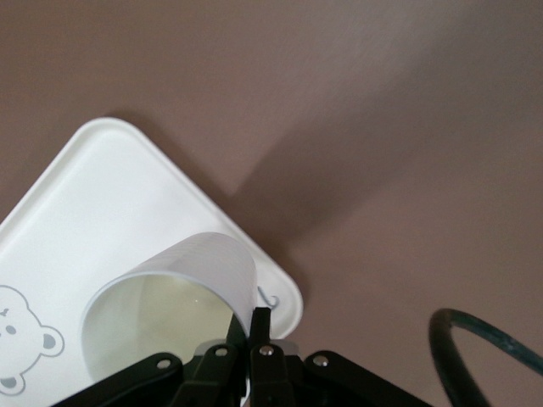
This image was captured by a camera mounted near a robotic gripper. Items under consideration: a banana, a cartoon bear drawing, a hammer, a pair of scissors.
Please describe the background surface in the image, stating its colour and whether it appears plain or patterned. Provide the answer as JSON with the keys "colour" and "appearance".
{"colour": "brown", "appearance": "plain"}

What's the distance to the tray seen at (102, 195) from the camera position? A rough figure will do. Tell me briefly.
Approximately 25 cm.

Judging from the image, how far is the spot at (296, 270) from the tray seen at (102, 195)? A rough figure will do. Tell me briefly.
Straight line: 16 cm.

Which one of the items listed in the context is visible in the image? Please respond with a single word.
Bear

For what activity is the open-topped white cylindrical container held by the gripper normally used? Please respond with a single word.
Drinking

